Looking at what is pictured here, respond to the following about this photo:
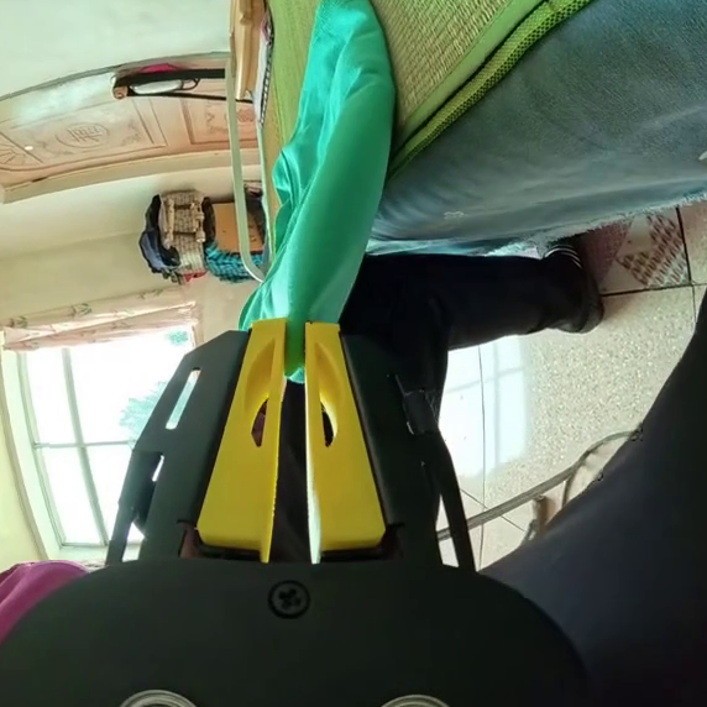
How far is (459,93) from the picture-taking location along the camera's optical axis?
179 millimetres

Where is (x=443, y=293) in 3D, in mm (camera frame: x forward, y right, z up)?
(517, 137, 89)

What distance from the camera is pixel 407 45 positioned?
20.9 centimetres

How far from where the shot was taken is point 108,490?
10.286 ft

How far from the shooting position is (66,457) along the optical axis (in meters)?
2.94

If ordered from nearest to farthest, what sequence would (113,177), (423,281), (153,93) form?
(423,281) < (153,93) < (113,177)

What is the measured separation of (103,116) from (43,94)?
0.37 metres

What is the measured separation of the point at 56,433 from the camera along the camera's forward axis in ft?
9.44

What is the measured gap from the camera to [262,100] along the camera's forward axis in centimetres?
83.8

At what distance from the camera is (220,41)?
957 millimetres

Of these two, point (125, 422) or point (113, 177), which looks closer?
point (113, 177)

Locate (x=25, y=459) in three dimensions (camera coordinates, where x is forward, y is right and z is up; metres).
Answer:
(2.655, -3.627, -1.299)

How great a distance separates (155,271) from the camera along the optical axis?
2547 millimetres

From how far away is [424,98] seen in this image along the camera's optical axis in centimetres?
20.6

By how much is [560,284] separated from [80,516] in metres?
4.84

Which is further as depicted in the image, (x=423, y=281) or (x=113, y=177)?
(x=113, y=177)

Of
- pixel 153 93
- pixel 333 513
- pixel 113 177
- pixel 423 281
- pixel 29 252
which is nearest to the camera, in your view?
pixel 333 513

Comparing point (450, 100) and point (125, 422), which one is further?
point (125, 422)

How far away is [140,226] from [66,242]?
0.86m

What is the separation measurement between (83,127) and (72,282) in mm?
1967

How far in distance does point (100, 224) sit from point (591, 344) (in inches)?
134.53

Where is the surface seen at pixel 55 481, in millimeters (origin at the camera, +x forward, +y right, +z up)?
(2912, -3408, -1598)
